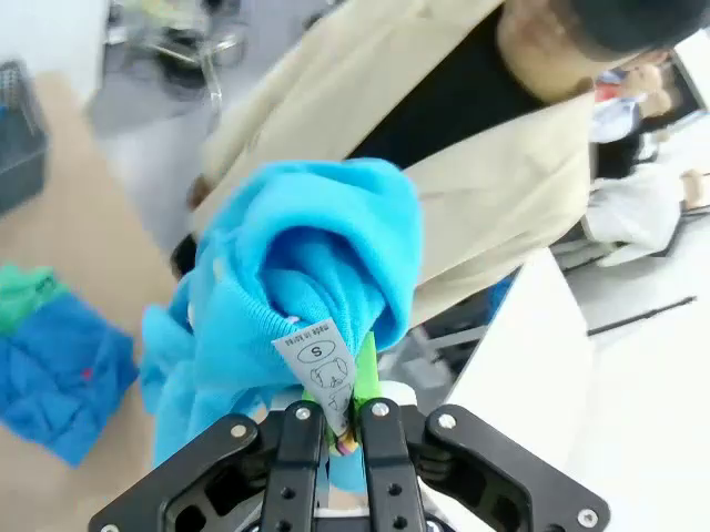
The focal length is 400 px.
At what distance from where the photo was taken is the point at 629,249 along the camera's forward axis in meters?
2.026

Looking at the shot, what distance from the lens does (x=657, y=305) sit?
75.55 inches

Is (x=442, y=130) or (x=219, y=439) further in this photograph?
(x=442, y=130)

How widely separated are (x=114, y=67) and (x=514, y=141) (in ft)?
5.574

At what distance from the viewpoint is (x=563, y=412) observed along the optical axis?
1.084 metres

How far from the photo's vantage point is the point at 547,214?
413mm

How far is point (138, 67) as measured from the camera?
4.874 feet

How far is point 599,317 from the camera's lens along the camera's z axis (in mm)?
2261

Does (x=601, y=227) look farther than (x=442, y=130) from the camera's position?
Yes

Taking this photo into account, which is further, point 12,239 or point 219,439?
point 12,239

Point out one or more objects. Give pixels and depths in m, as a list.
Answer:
- white size label [315, 359]: 0.103 m

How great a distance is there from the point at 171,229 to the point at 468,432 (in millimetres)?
1523

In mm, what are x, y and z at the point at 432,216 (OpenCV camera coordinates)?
(81, -63, 442)

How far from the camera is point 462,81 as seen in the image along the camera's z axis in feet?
1.301

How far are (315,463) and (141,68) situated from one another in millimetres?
1977

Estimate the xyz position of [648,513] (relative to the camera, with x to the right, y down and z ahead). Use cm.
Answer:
(112.6, 93.8, 106.7)

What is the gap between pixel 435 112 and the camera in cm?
42.0

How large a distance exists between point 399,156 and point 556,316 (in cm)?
105.2
